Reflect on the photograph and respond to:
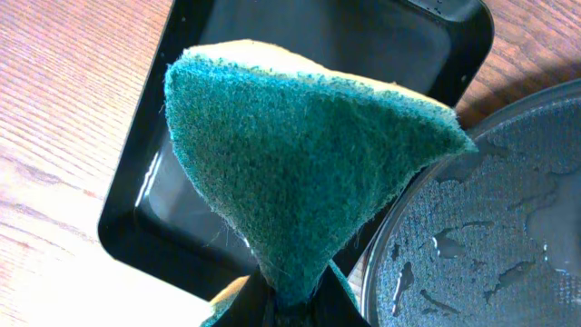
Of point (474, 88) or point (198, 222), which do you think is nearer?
point (474, 88)

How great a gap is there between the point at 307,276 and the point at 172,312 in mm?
273

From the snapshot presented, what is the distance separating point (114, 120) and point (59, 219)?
114 millimetres

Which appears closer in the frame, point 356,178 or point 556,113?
point 356,178

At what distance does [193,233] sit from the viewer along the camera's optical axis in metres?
0.263

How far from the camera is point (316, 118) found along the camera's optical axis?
0.063m

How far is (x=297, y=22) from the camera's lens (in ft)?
0.711

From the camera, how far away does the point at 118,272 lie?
28.2 centimetres

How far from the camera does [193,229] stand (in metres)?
0.262

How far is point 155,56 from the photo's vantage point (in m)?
0.190

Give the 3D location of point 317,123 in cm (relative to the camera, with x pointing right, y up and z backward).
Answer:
(0.5, 0.9, -6.3)

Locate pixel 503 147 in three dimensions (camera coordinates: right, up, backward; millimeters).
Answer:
(165, 13, -228)

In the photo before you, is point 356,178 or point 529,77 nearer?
point 356,178

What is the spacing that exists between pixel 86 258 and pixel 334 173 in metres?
0.310

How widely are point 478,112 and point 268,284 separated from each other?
22.5 cm

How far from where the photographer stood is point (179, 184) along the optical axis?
0.826 feet

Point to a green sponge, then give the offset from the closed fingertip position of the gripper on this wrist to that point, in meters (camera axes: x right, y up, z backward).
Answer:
[300,154], offset (0.003, 0.036, 0.031)

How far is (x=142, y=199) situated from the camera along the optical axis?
0.838 feet
